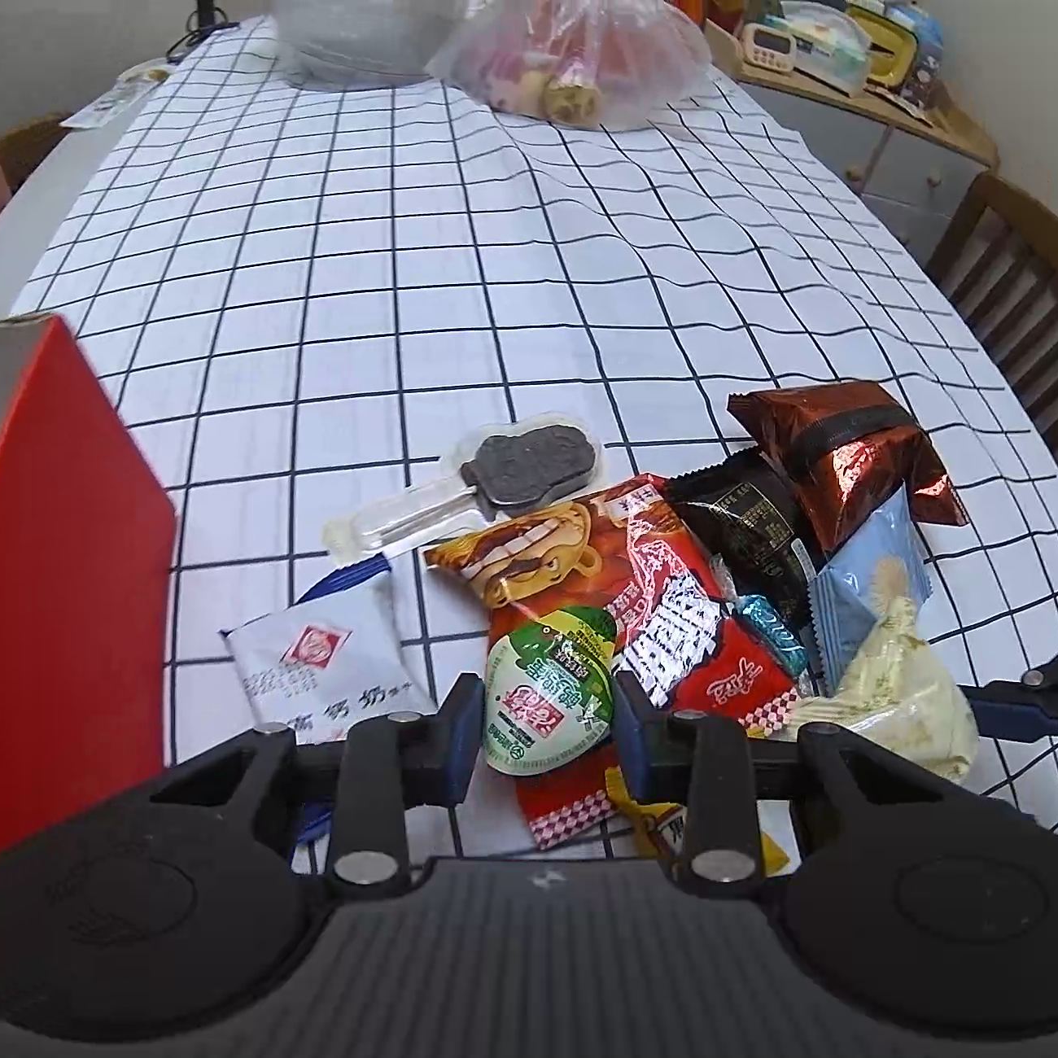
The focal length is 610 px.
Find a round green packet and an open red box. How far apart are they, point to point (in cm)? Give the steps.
Round green packet: at (544, 684), depth ≈ 13.9 cm
Open red box: at (56, 570), depth ≈ 12.0 cm
Offset in the image plane ≈ 12.9 cm
Depth offset = 13.9 - 12.0 = 1.9 cm
Total distance = √(offset in the image plane² + depth offset²) = √(12.9² + 1.9²) = 13.0 cm
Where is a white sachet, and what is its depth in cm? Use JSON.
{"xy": [325, 660], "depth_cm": 17.9}
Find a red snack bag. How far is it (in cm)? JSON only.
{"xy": [666, 618], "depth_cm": 19.0}
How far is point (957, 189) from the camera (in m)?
0.740
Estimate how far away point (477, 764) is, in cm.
18.7
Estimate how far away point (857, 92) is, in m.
0.625
